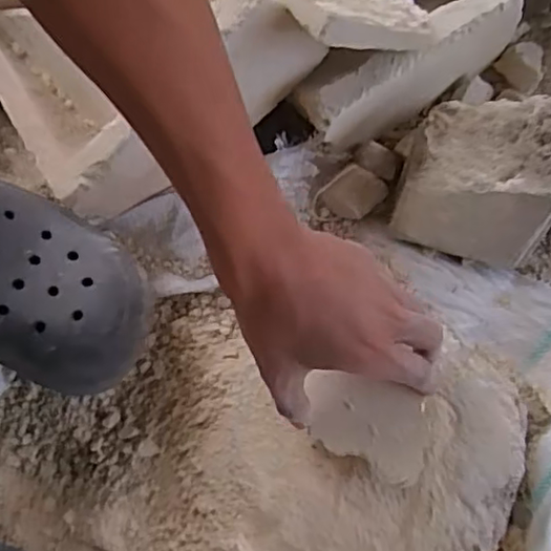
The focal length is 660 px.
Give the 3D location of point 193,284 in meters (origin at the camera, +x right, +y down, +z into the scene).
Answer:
(-0.062, 0.007, 0.500)

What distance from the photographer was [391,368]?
371mm

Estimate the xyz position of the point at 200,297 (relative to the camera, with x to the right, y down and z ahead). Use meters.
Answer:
(-0.057, 0.017, 0.506)

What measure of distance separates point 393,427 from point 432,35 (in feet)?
0.865

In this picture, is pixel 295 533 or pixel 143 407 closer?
pixel 295 533

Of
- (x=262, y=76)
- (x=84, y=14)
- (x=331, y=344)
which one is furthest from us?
(x=262, y=76)

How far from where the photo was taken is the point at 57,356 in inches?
16.63

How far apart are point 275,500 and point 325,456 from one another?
45mm

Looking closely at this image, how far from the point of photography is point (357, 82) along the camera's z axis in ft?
1.495

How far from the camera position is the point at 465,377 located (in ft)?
1.450

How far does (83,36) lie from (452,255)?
1.095ft

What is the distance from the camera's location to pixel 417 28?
44.0 centimetres

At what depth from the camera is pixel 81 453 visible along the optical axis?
0.490 metres

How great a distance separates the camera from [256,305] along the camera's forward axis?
1.127 ft

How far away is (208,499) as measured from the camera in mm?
460

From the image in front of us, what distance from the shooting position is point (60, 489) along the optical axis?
488 millimetres

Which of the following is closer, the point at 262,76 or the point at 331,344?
the point at 331,344

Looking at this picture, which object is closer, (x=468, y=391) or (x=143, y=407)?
(x=468, y=391)

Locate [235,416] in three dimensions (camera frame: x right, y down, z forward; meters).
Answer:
(-0.028, 0.099, 0.463)

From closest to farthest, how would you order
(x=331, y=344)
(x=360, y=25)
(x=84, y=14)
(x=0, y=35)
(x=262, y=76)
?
(x=84, y=14)
(x=331, y=344)
(x=360, y=25)
(x=262, y=76)
(x=0, y=35)

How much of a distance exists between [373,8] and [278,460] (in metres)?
0.298

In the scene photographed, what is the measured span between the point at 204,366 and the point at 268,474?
0.094 m

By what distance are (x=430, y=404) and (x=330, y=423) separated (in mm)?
72
